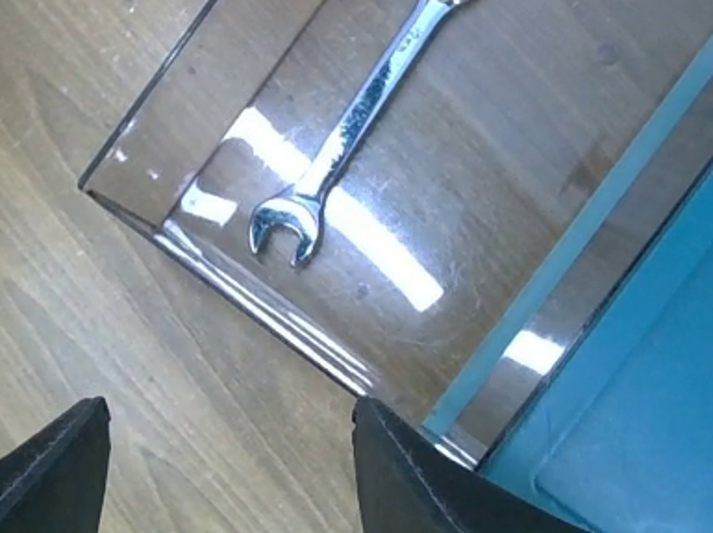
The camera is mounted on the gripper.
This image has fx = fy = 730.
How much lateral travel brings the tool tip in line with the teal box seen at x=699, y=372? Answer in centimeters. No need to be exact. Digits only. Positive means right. 9
